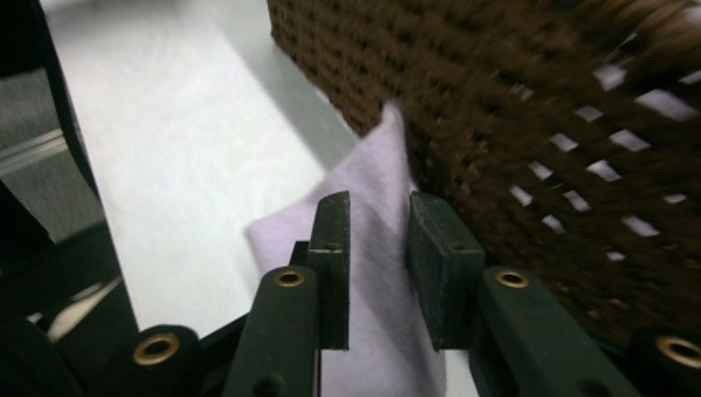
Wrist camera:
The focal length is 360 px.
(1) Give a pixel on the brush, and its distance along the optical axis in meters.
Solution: I can't spot any brush.
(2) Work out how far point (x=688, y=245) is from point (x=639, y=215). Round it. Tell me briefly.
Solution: As the crow flies, point (x=688, y=245) to point (x=639, y=215) is 0.01 meters.
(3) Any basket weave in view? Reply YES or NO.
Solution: YES
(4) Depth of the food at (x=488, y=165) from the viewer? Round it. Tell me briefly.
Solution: I can't spot any food.
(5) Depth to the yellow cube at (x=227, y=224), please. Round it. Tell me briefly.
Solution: I don't see any yellow cube in this image.
